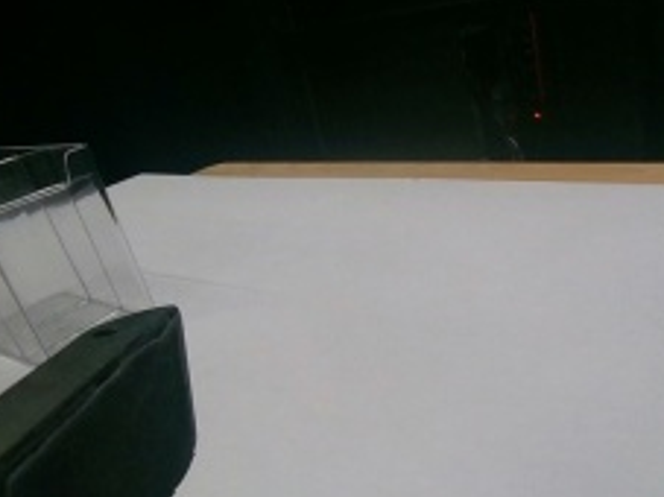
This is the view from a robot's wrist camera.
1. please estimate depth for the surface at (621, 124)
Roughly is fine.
Around 186 centimeters.
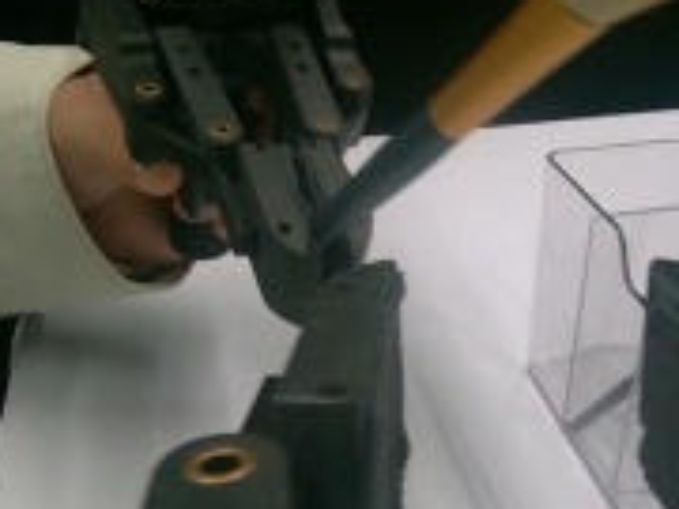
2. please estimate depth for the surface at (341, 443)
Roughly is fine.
Around 7 centimeters.
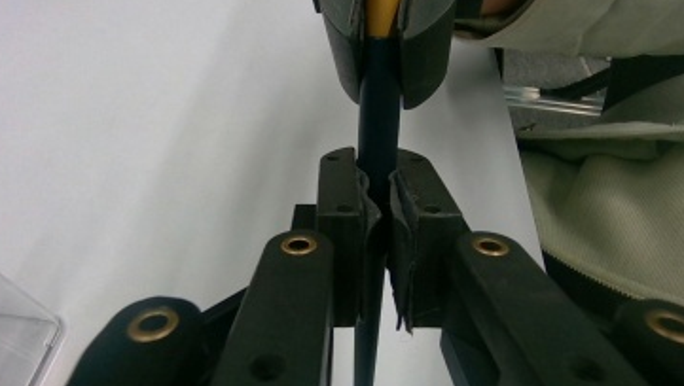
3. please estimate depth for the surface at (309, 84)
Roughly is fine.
Around 28 centimeters.
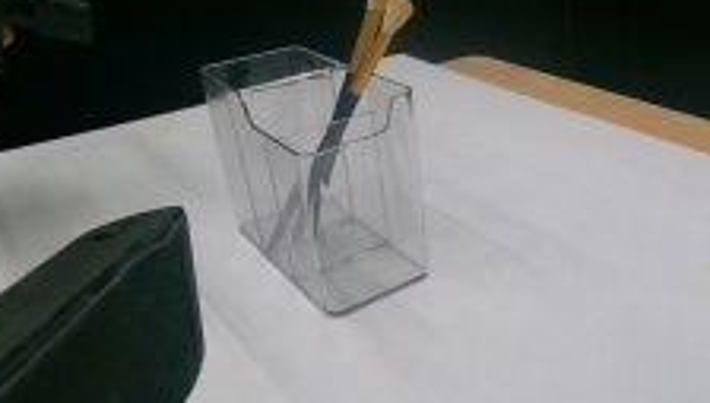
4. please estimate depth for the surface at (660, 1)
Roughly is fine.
Around 156 centimeters.
